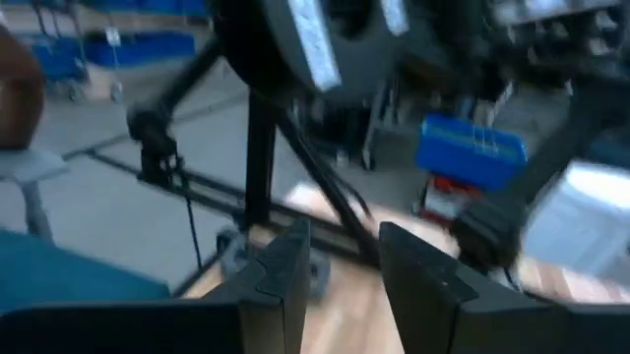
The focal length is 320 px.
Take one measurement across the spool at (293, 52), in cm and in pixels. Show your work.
Actual span ≈ 6.3 cm
Opposite edges: (223, 52), (399, 52)
Span in pixels = 399 - 223 = 176 px
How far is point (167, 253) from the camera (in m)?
1.486
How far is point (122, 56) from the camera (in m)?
3.099
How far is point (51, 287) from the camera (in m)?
0.534
